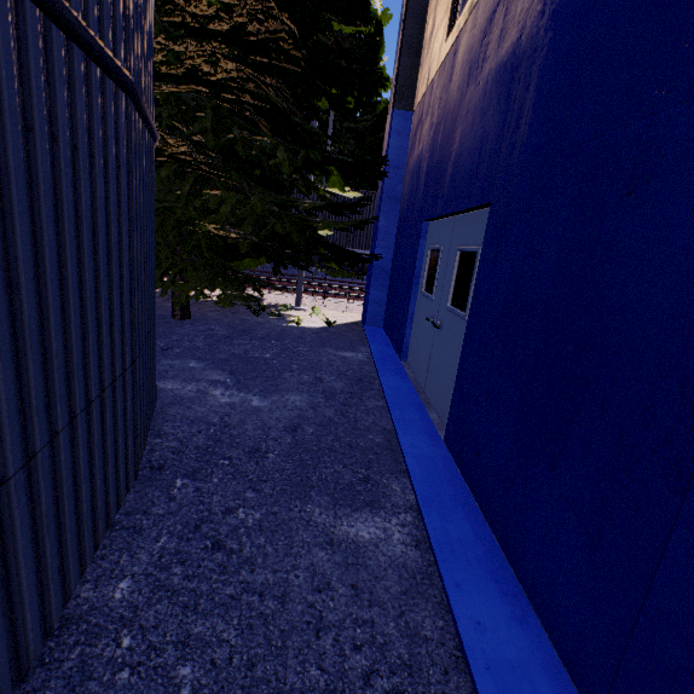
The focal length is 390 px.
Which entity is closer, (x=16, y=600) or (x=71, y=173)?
(x=16, y=600)

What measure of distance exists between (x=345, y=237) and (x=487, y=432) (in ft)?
47.4

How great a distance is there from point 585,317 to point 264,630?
2400 millimetres

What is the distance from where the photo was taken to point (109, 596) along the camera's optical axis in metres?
2.12

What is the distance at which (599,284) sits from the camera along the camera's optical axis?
2017mm

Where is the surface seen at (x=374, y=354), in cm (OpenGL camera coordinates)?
(53, -16, -740)

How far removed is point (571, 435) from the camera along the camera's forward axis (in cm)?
211

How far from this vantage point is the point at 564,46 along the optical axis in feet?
8.61

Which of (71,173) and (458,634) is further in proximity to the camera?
(458,634)

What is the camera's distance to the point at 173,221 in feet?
20.1

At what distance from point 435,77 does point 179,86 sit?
4.23 metres

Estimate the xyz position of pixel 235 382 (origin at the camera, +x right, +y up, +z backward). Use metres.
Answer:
(-1.53, -0.49, -5.33)

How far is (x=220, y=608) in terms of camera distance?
2125 mm

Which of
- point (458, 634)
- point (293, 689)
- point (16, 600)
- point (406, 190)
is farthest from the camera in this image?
point (406, 190)

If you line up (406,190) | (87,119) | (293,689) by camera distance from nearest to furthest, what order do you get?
(293,689) → (87,119) → (406,190)

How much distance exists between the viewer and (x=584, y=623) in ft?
6.10

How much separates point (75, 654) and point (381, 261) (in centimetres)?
882

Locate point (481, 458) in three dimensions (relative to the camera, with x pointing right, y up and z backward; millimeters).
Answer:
(1128, -937, -3214)

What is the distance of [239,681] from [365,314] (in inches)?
338

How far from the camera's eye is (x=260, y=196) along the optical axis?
6761 mm

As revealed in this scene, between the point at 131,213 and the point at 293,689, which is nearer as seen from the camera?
the point at 293,689

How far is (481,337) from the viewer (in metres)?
3.49

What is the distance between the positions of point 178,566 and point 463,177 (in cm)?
465
